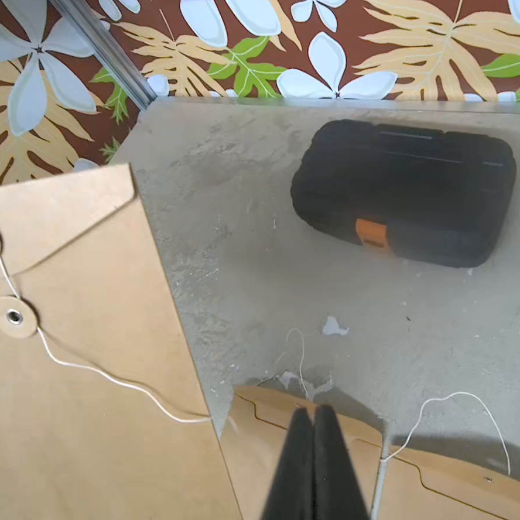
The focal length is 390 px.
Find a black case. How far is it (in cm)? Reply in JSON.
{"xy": [408, 190], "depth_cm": 44.5}
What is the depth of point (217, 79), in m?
0.789
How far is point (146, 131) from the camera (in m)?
0.821
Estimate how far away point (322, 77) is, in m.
0.674
